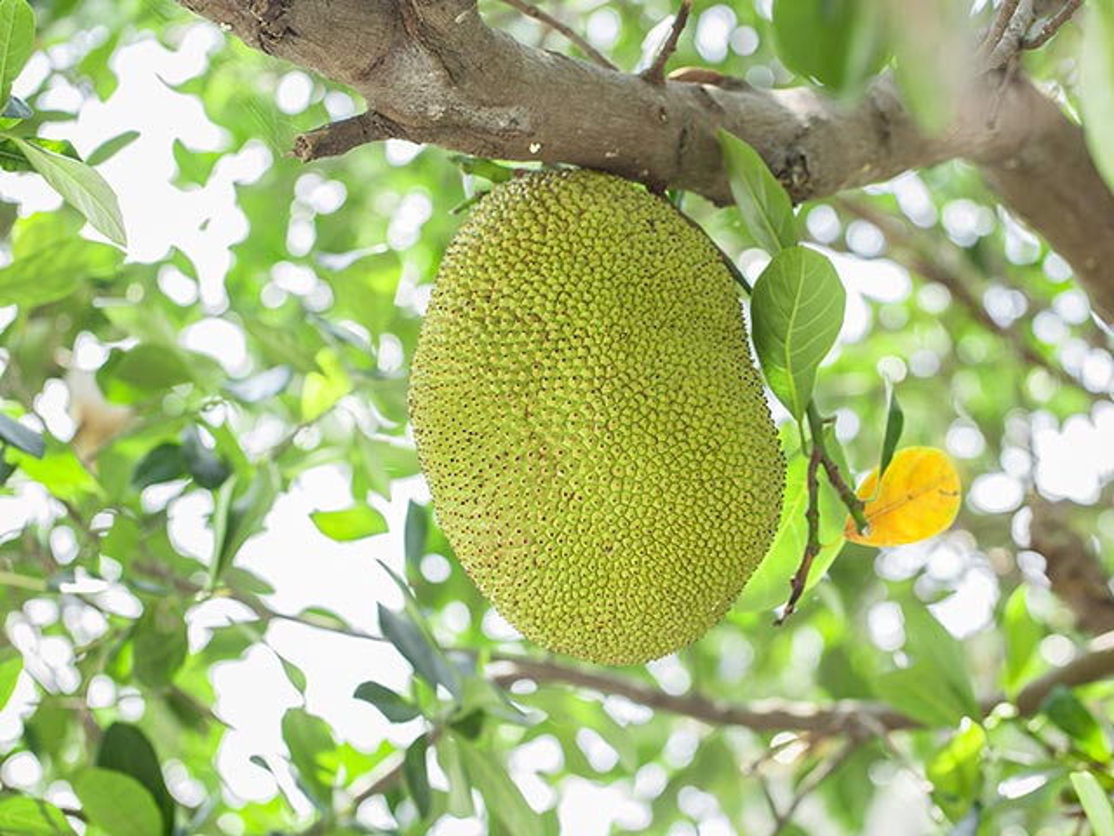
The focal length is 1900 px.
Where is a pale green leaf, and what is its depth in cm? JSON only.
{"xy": [796, 323], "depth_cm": 128.9}
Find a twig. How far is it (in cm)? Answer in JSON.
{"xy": [812, 537], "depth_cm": 134.0}
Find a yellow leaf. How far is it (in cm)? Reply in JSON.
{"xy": [909, 498], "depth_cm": 140.3}
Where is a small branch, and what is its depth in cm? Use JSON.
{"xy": [836, 474], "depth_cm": 136.0}
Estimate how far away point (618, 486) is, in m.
1.270
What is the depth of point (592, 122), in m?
1.312
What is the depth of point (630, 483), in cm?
127.0
